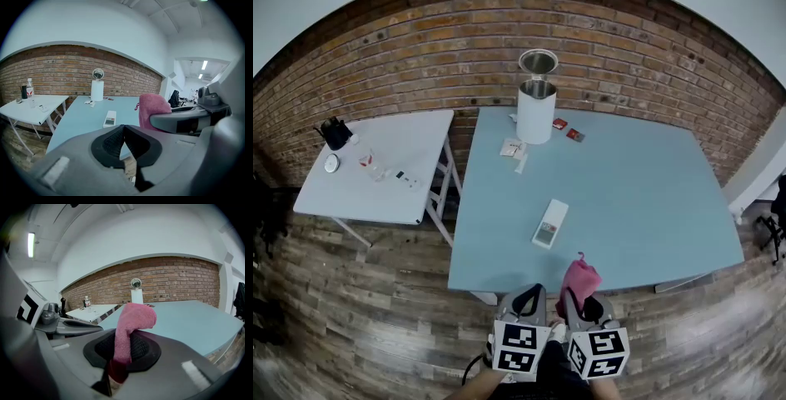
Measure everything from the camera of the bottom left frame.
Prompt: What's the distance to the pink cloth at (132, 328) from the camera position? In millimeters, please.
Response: 85mm

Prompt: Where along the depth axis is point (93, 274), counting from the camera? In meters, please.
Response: 1.104m

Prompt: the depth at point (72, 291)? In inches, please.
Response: 61.9in

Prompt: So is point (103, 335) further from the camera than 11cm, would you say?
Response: no

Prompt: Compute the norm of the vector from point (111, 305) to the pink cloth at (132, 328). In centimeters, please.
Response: 90.7cm

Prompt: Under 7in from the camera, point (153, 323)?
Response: yes

